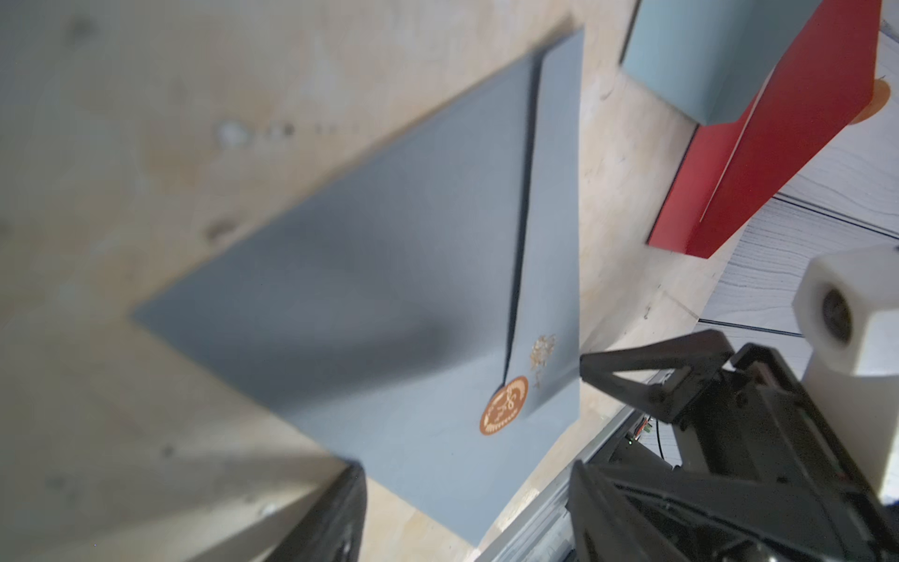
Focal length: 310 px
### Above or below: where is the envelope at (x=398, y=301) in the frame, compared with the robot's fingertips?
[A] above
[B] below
[A] above

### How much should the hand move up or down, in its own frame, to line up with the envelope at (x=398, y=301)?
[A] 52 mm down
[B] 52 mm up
[B] 52 mm up

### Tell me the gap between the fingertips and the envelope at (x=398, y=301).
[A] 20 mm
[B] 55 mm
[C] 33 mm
[B] 55 mm

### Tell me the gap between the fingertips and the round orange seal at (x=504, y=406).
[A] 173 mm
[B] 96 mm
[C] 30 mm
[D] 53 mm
[D] 53 mm

